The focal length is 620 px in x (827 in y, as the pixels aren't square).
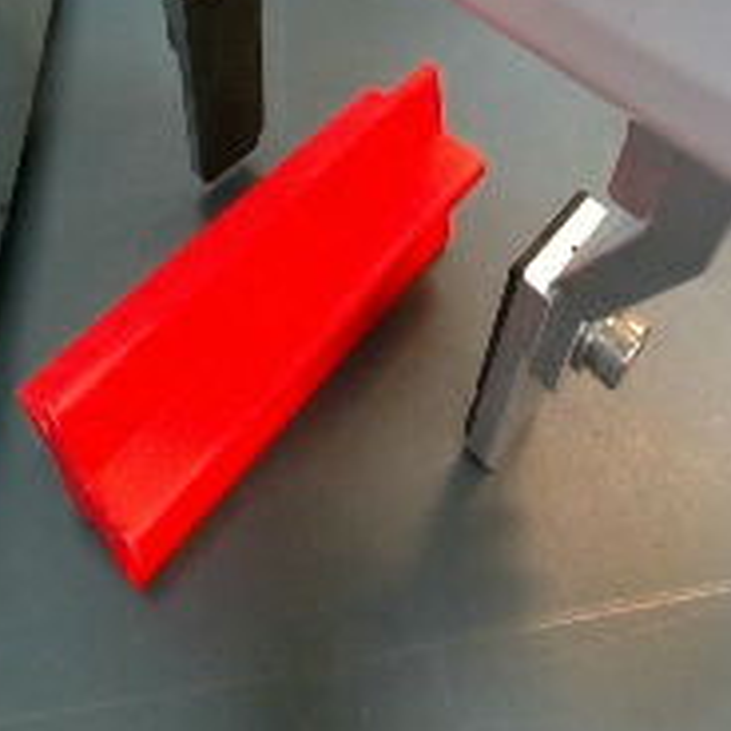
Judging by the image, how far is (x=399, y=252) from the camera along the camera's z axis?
0.438 ft

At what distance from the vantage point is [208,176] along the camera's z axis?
0.159 m

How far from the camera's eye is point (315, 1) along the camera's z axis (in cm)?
22.4

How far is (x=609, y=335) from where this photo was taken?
105 mm

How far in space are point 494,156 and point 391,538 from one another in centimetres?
10.0

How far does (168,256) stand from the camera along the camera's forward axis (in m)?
0.156

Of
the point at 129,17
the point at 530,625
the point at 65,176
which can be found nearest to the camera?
the point at 530,625

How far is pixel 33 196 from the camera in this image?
163mm

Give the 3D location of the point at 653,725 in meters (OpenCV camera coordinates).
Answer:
(0.049, 0.046, 0.108)

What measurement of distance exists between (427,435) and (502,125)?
0.092m

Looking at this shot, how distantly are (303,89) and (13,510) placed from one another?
5.03 inches

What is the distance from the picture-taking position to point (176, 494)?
0.105 meters

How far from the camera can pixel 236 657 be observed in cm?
10.8

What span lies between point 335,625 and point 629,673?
0.171 feet

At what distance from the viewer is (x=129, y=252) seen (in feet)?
0.509

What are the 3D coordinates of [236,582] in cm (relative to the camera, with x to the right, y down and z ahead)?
(-2.4, 3.1, 11.5)

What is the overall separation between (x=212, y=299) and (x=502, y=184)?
0.310 feet

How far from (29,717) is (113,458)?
36 millimetres

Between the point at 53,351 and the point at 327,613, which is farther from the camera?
the point at 53,351

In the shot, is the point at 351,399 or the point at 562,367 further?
the point at 351,399

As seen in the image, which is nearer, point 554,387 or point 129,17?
point 554,387

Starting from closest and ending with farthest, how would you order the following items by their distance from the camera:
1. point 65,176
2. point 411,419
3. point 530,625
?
point 530,625 → point 411,419 → point 65,176

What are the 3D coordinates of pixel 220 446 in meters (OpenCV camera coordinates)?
(-0.026, 0.011, 0.110)
